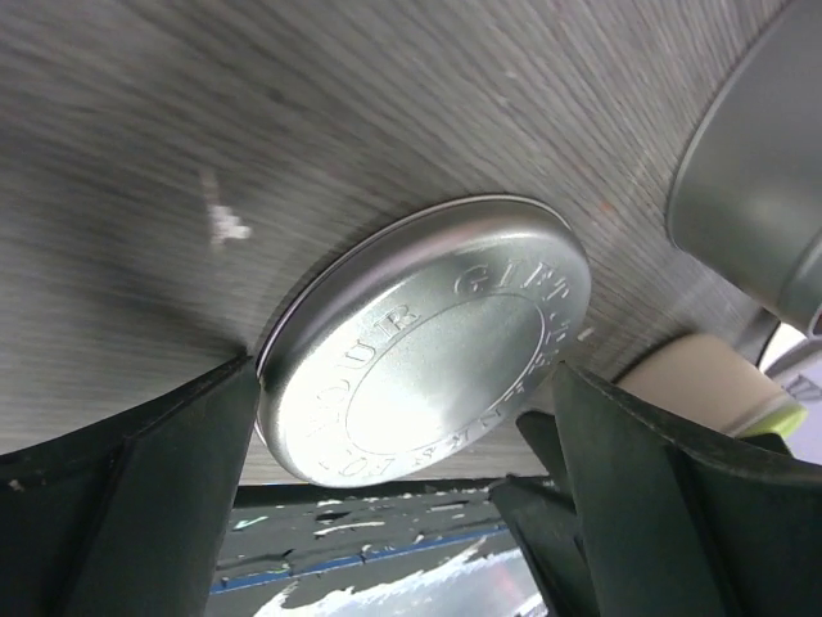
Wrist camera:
Operator: Could you work out how far sideways the hand has to go to line up with the steel lid (centimetres)? Return JSON. Positive means right.
Robot: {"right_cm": 0.9}
